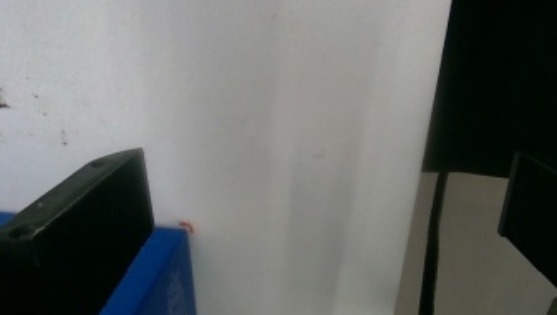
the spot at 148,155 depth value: 0.227m
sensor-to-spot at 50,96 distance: 0.219m
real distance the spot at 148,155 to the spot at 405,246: 0.174m
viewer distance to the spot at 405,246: 0.232m
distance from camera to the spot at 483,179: 0.861m
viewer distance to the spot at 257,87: 0.204m
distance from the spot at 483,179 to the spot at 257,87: 0.838m
